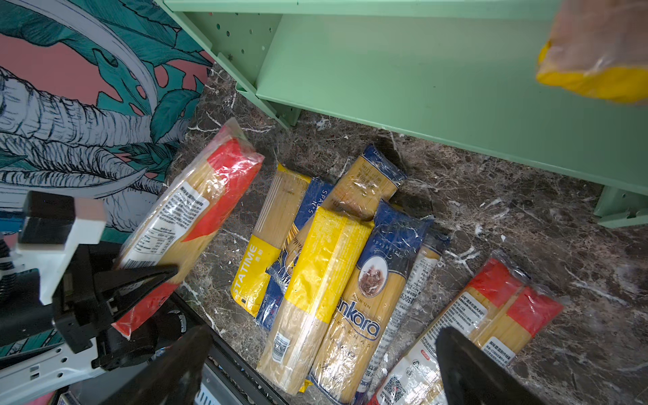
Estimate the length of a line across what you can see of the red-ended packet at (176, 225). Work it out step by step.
True size ~ 7.9 cm
Endpoints: (153, 207), (205, 247)
Size in pixels = sqrt((205 - 153)**2 + (247 - 207)**2) = 66 px
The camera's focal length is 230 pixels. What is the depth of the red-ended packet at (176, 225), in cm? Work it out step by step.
Distance from the camera = focal length * true size / size in pixels = 230 * 7.9 / 66 = 27.5 cm
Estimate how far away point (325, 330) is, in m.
0.335
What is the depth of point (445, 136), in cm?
25.0
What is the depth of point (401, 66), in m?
0.281
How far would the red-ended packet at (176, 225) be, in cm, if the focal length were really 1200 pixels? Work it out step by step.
Distance from the camera = focal length * true size / size in pixels = 1200 * 7.9 / 66 = 143.6 cm
